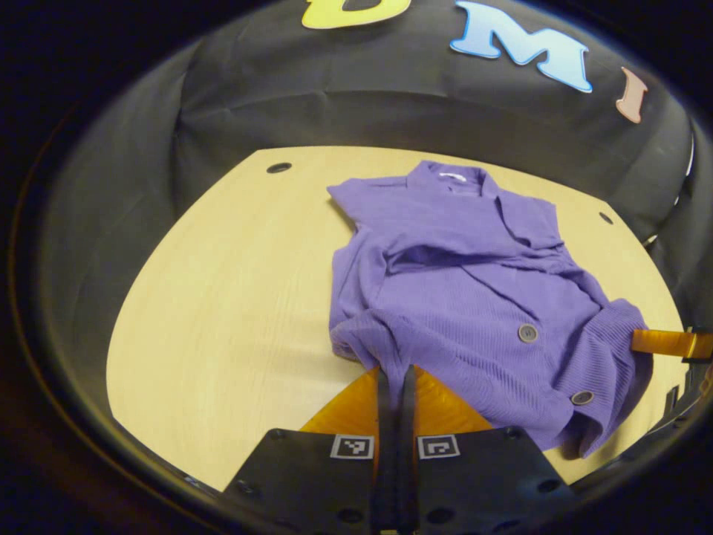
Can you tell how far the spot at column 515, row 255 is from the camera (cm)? The spot at column 515, row 255 lies at roughly 25.2 cm from the camera.
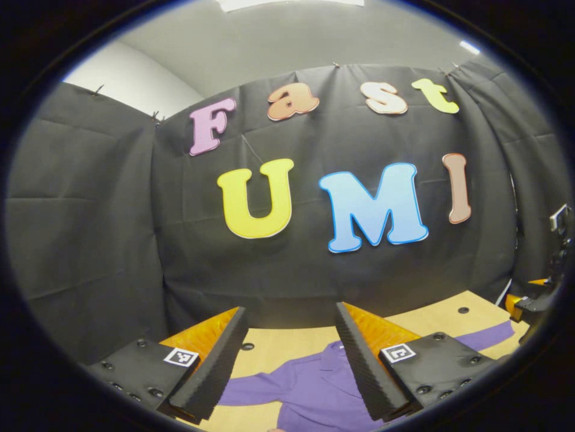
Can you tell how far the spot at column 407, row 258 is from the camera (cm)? The spot at column 407, row 258 lies at roughly 62.7 cm from the camera.
